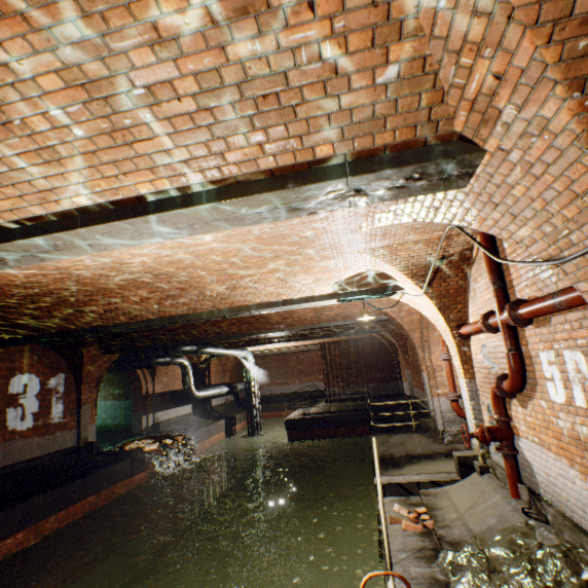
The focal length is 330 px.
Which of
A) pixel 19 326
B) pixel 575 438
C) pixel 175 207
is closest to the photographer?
pixel 175 207

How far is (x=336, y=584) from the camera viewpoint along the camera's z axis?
11879 millimetres

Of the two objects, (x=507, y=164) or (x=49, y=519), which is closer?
(x=507, y=164)

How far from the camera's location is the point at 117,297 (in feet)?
23.7

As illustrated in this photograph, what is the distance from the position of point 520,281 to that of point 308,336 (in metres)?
13.6

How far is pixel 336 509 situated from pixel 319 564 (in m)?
4.07

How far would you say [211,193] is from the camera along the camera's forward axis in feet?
9.60

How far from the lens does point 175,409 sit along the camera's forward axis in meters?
20.8

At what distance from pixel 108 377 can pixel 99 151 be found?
20.1m

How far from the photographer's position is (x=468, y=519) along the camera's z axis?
203 inches

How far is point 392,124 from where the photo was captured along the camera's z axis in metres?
2.43

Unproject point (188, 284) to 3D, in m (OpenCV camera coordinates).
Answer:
(-2.15, -0.19, 6.81)

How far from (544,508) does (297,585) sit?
40.1 feet

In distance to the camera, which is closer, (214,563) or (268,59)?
(268,59)

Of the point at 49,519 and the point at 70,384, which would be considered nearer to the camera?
the point at 49,519

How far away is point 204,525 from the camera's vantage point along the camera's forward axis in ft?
55.8

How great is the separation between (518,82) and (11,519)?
43.9ft

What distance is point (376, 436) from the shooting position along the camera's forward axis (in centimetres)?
1122

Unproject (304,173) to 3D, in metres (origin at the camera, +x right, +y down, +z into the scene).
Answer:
(0.09, -1.01, 2.78)

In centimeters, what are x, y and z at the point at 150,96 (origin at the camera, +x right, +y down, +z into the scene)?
(-92, -128, 218)

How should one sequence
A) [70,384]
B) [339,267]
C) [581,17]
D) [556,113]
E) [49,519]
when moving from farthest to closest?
[70,384] → [49,519] → [339,267] → [556,113] → [581,17]

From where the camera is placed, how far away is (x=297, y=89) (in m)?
2.18

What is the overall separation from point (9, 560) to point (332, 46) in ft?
43.6
